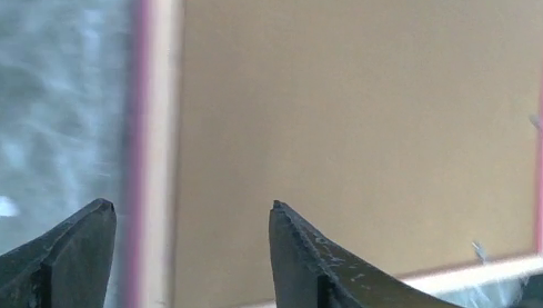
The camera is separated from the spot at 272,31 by 29.0 cm.
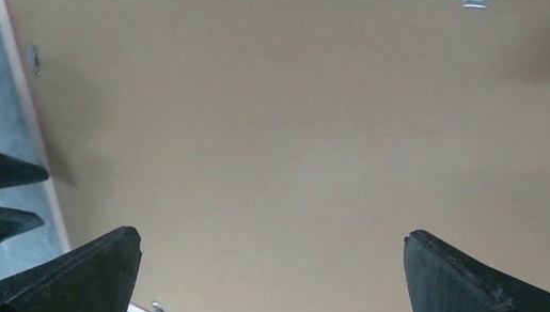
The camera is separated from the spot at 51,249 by 50.1 cm.
